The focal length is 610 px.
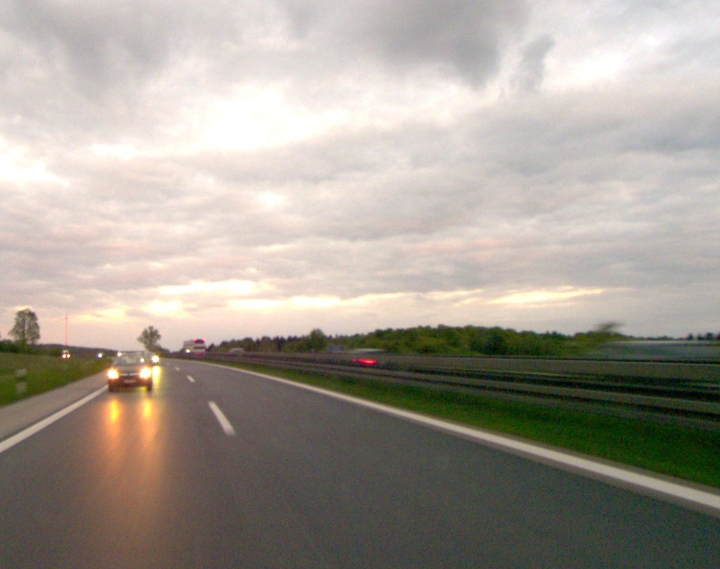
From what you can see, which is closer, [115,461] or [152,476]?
[152,476]

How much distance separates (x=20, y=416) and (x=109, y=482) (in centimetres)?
898

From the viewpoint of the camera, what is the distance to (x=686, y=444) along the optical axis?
8.70 metres

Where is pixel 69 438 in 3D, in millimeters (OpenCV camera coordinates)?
(-5522, 2897, 10489)

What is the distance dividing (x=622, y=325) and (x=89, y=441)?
3430 centimetres

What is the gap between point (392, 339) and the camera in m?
69.0

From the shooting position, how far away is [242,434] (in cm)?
1109

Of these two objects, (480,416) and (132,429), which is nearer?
(132,429)

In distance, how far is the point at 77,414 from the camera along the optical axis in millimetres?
14409

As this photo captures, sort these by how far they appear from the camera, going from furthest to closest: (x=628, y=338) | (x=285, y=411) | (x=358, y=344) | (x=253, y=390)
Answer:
(x=358, y=344) > (x=628, y=338) > (x=253, y=390) > (x=285, y=411)

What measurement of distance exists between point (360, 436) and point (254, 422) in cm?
304

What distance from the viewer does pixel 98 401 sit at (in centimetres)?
1840

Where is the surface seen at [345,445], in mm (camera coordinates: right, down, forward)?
(-302, 2630, 9988)

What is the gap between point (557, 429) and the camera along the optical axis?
11.0 meters

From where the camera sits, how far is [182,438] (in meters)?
10.5

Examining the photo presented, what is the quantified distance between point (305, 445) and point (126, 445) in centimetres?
309

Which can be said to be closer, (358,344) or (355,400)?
(355,400)

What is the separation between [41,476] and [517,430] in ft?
25.8

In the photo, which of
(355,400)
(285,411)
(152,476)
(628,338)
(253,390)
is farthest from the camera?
(628,338)

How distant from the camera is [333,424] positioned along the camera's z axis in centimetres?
1241

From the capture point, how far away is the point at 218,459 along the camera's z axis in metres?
8.63

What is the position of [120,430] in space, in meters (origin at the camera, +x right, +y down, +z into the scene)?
(-4.99, 3.01, 11.75)

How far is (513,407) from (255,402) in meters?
8.28
